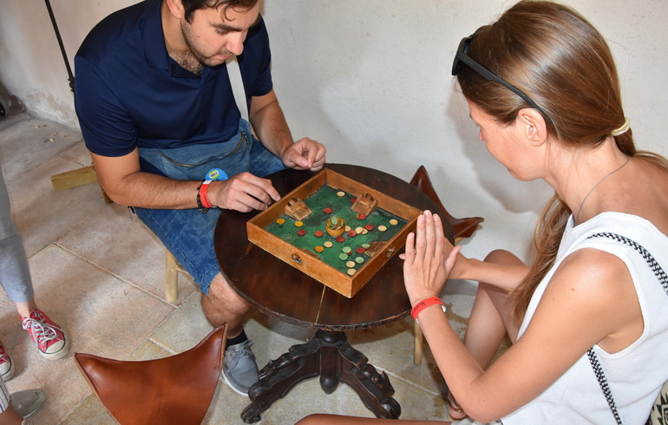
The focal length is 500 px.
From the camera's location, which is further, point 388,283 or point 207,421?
point 207,421

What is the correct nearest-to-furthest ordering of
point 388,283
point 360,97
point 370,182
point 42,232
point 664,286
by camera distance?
point 664,286, point 388,283, point 370,182, point 360,97, point 42,232

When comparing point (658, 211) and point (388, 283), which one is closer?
point (658, 211)

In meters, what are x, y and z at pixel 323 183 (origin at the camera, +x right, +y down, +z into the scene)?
(-0.04, -0.11, 1.95)

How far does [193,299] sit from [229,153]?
2.86ft

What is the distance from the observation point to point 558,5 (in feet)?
3.70

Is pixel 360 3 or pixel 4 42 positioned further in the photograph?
pixel 4 42

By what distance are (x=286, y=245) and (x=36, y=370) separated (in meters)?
1.48

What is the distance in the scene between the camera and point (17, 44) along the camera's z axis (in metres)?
3.71

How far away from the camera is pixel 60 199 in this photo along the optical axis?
125 inches

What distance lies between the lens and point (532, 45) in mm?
1080

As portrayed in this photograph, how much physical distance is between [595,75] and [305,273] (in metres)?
0.94

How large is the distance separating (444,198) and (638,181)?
4.51 ft

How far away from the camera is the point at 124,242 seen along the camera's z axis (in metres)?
2.88

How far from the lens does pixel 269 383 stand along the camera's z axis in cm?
199

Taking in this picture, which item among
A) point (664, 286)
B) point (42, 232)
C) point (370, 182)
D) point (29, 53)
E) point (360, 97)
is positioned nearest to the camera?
point (664, 286)

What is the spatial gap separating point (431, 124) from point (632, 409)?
1.44 m

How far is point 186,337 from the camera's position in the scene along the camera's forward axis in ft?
7.76

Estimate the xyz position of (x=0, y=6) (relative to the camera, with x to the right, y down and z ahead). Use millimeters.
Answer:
(-2380, -1470, 3555)

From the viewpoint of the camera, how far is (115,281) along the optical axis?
104 inches

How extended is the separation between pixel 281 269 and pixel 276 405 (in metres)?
0.84

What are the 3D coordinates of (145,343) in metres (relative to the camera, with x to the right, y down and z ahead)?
(-0.88, 0.61, 2.32)

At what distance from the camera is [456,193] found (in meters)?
2.45
